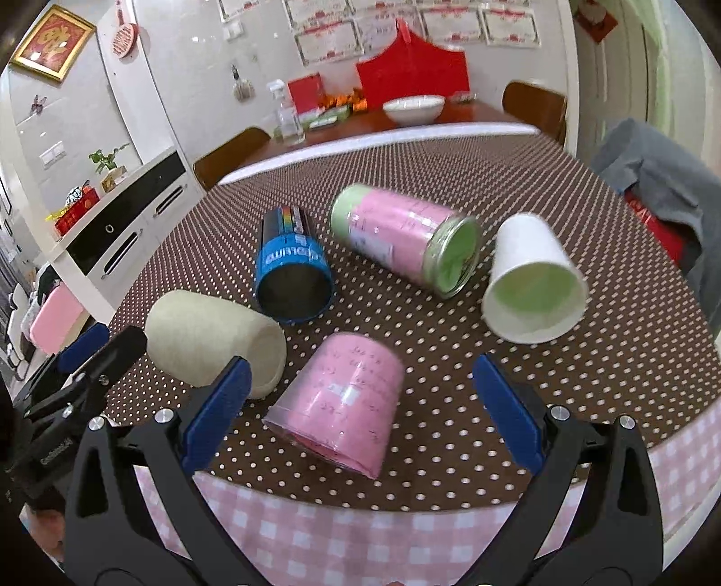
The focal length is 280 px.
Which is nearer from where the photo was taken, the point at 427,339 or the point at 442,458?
the point at 442,458

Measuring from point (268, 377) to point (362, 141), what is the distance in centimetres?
56.3

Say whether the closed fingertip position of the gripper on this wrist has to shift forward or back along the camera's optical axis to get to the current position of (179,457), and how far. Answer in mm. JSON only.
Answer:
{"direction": "back", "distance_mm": 78}

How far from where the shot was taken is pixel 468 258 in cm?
22.8

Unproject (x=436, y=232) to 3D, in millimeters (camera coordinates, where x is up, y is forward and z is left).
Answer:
(32, 190, -52)

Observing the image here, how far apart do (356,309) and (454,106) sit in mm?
834

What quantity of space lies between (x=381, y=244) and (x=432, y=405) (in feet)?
0.423

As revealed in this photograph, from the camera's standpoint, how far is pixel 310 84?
0.919 m

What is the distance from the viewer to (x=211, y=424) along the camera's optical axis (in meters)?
0.071

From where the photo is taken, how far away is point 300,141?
747 mm

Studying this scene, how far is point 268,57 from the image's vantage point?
90.5 centimetres

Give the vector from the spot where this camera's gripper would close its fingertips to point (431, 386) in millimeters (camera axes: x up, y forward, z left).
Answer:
(-36, 44, -45)

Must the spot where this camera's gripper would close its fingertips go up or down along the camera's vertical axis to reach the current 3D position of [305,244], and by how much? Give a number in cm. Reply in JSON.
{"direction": "up", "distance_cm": 6.4}

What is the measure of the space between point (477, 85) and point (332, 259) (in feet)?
3.861

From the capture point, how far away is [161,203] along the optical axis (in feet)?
3.643

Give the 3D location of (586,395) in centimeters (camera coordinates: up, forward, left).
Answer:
(-7.9, 13.0, -15.2)

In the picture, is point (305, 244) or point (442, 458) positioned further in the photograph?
point (305, 244)

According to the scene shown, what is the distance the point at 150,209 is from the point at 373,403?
1.443 metres

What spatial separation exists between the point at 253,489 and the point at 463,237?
240 mm

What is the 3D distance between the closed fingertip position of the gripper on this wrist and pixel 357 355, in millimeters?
15

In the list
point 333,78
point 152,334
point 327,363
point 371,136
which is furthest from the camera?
point 333,78

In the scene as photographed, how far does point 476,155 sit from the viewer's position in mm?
413

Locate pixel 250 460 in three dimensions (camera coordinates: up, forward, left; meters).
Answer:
(-0.128, 0.154, 0.079)

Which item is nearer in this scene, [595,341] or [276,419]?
[276,419]

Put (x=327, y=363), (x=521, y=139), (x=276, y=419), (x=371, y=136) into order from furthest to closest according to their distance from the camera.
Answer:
(x=371, y=136), (x=521, y=139), (x=327, y=363), (x=276, y=419)

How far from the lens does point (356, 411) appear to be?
0.119 meters

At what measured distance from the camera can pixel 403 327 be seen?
213mm
